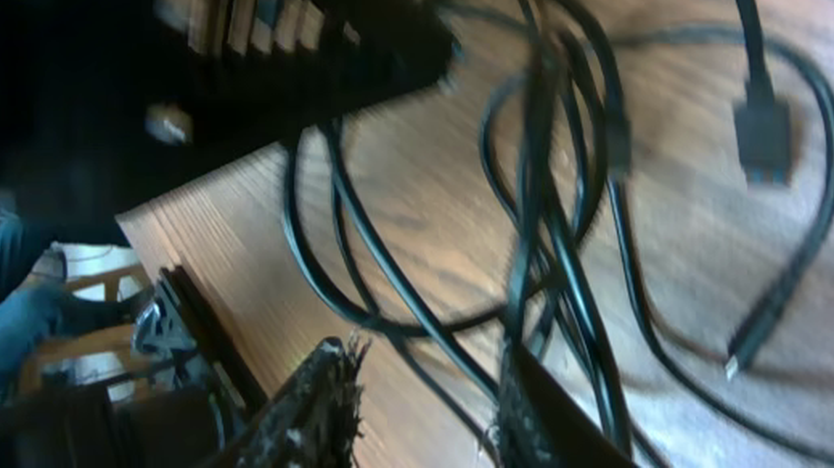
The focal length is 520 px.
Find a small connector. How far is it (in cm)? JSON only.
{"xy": [762, 113], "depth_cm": 16.9}
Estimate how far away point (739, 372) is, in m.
0.182
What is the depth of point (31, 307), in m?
1.548
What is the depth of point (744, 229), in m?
0.180
